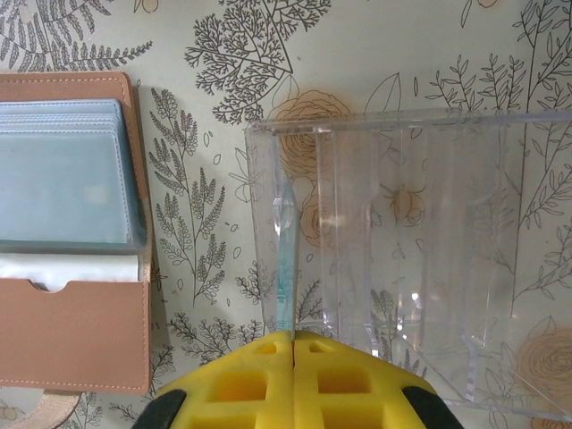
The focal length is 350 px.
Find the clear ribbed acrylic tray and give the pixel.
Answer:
(429,250)

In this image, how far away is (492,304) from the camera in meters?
0.175

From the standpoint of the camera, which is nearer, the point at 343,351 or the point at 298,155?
the point at 343,351

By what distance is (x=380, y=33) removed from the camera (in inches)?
5.73

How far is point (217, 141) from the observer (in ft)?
0.537

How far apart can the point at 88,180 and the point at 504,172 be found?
0.189 metres

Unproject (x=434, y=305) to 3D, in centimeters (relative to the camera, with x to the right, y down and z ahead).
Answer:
(7.5, 4.7, 17.8)

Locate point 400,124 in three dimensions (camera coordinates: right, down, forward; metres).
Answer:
(0.050, -0.040, 0.155)

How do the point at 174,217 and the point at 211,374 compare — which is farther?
the point at 174,217

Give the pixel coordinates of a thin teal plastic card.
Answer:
[283,295]

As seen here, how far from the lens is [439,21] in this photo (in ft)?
0.467

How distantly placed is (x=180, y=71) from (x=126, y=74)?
2.4 cm

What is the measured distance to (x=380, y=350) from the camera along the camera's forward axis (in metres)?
0.187

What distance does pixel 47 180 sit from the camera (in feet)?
0.523

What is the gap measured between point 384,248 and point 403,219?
0.017 m

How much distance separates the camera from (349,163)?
0.161 m

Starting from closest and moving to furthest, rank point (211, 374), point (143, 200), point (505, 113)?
1. point (211, 374)
2. point (505, 113)
3. point (143, 200)

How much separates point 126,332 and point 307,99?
0.144 m

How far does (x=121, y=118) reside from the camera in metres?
0.155
